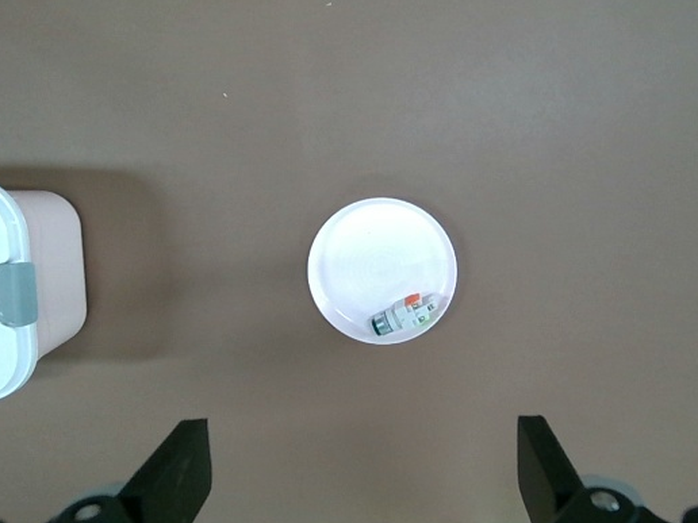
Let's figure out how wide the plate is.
18.5 cm
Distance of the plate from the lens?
65.9 cm
